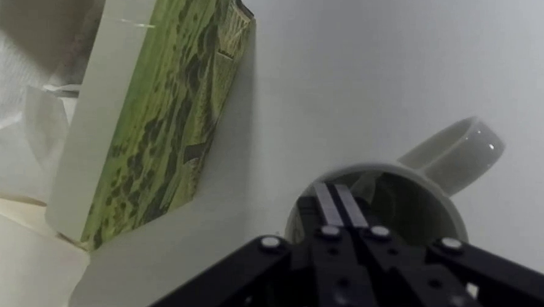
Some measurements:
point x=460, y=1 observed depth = 263 mm
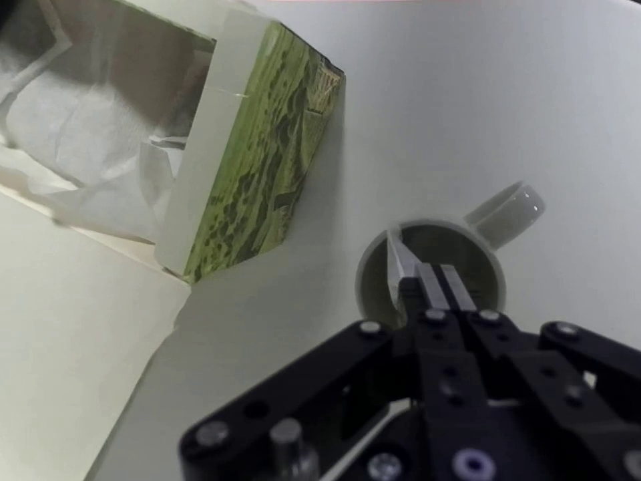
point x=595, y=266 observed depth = 299 mm
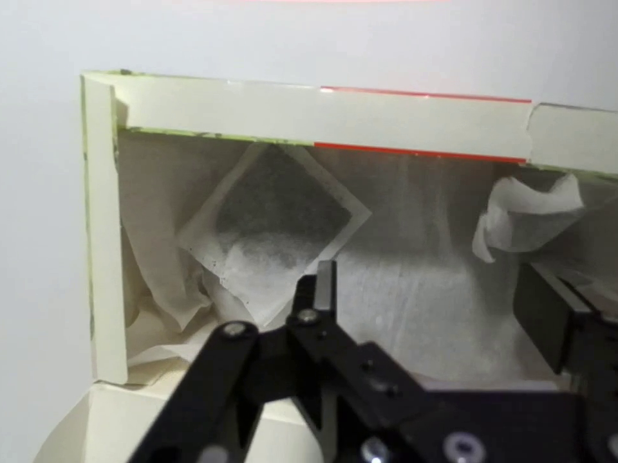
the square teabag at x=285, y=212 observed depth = 230 mm
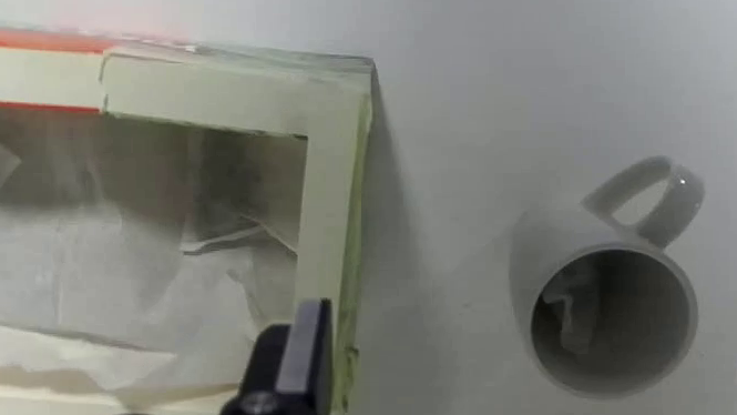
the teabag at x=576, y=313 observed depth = 377 mm
